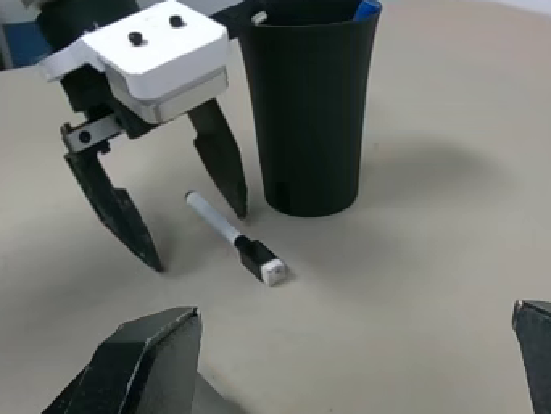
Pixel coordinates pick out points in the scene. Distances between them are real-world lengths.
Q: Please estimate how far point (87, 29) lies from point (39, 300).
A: Approximately 13.4 cm.
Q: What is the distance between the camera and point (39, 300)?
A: Approximately 31.9 cm.
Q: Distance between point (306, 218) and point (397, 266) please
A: Approximately 6.8 cm.
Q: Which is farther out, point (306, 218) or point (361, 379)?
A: Point (306, 218).
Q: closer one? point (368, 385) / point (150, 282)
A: Point (368, 385).
